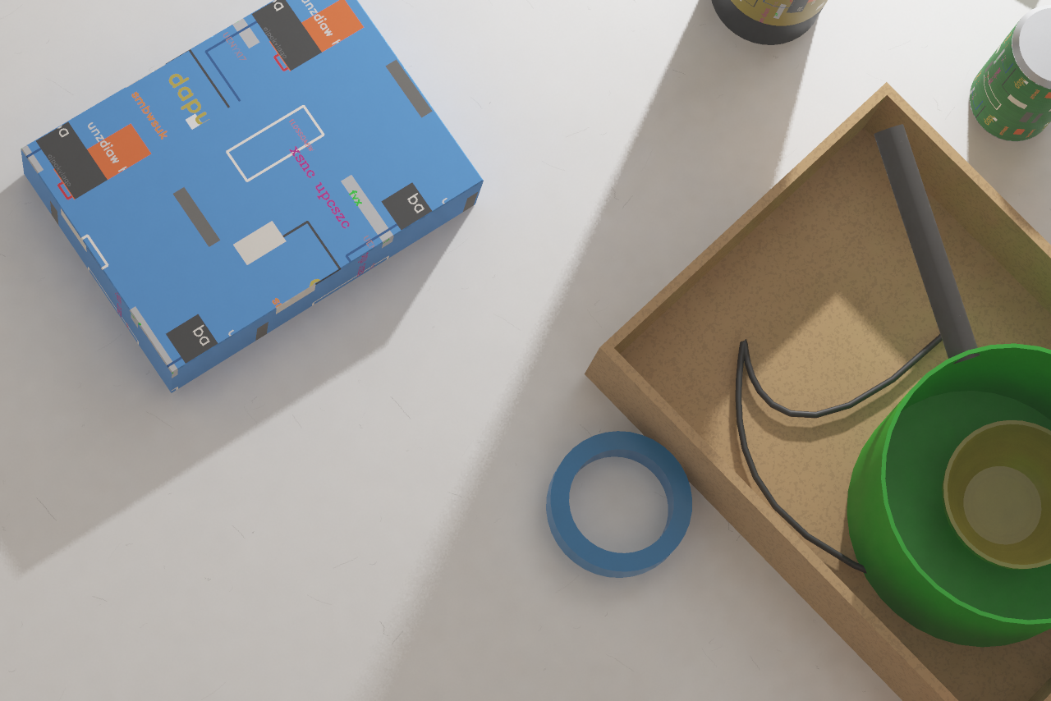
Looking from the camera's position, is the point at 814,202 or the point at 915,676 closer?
the point at 915,676

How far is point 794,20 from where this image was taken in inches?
84.87

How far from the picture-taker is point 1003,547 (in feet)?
6.91

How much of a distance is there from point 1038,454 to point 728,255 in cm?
27.0

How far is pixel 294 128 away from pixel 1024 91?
0.53 metres

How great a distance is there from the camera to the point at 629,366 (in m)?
2.04

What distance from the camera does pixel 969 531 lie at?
2103 millimetres

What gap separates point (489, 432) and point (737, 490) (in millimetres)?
190

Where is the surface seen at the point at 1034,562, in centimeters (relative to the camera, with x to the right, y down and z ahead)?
(36.6, 15.3, 207.9)

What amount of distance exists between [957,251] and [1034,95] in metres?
0.14

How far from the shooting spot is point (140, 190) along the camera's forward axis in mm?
2048

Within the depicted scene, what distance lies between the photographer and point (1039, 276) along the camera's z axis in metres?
2.14

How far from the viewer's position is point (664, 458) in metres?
2.08

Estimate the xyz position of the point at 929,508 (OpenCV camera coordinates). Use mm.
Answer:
(295, 116, 2113)

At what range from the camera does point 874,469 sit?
2026mm
